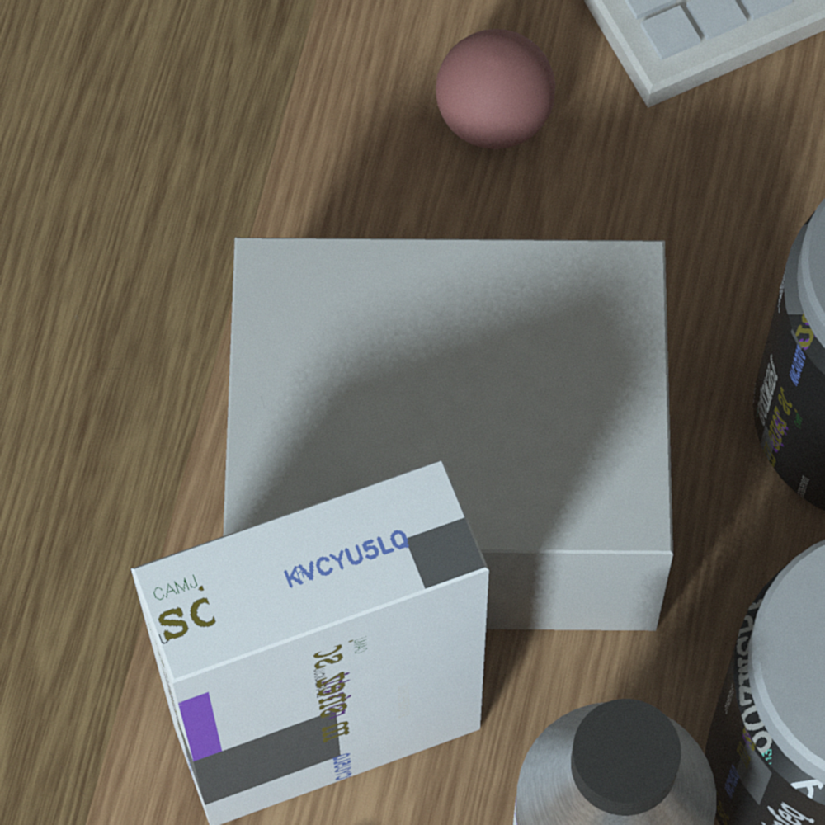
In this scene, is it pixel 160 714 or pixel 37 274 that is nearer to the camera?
pixel 160 714

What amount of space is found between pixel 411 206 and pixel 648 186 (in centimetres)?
8.6

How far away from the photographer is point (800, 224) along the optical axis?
1.035 meters

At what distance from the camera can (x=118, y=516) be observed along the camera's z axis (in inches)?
64.89

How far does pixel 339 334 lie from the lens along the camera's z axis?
936 mm

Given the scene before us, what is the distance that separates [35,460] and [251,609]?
34.08 inches

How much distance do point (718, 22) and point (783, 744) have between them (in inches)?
12.52

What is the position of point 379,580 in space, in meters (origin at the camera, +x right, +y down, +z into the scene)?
(-0.009, 0.048, 0.817)

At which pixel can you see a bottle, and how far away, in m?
(615, 770), 0.796 m

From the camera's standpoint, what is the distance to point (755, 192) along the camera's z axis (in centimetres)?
104.0

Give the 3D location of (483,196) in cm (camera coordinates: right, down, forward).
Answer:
(2.5, -7.8, 104.0)

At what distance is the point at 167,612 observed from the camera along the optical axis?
2.670 feet

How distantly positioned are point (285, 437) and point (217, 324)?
30.69 inches

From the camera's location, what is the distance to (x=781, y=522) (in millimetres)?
990

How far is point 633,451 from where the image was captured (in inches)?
36.19

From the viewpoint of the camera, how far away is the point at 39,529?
64.78 inches

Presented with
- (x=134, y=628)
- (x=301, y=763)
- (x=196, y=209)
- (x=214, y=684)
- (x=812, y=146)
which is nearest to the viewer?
(x=214, y=684)

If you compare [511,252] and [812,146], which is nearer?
[511,252]
